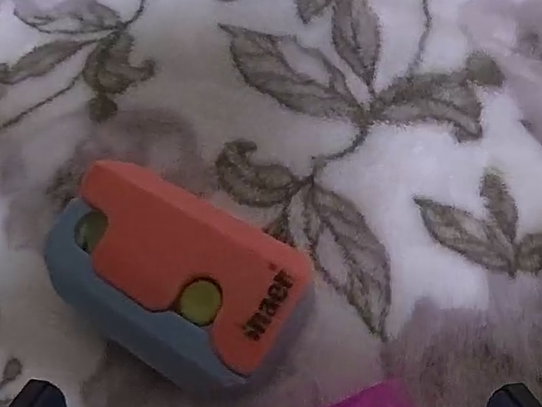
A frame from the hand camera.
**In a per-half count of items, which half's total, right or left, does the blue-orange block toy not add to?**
right

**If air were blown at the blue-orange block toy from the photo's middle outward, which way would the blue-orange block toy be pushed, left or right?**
left

